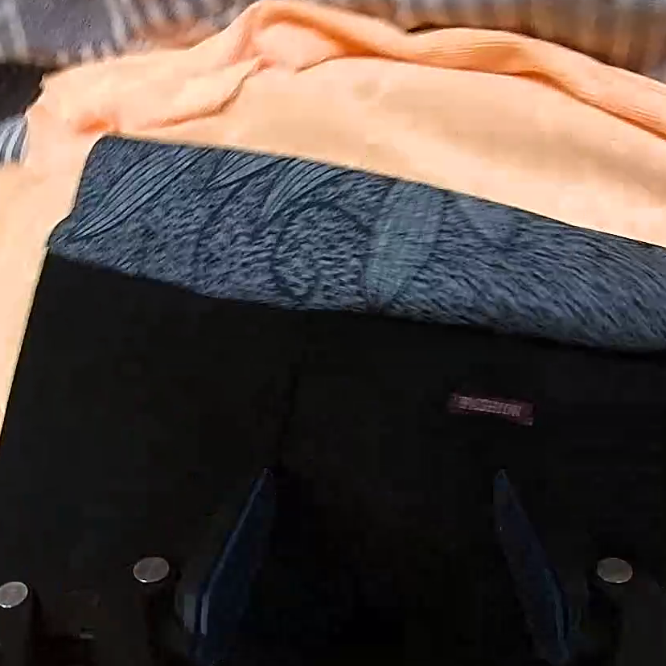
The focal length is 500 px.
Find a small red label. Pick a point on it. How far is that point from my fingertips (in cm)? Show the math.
Where the fingertips would meet: at (378, 474), depth ~ 13.1 cm
Small red label: at (515, 412), depth ~ 13.3 cm
Forward = object depth - fingertip depth = 13.3 - 13.1 = 0.2 cm
Right of the fingertips ~ 3.8 cm
Down from the fingertips ~ -1.6 cm
Total distance = sqrt(forward**2 + right**2 + down**2) = sqrt(0.2**2 + 3.8**2 + (-1.6)**2) = 4.1 cm
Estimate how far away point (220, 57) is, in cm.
17.9
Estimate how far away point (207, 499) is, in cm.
12.9
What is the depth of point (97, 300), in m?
0.153
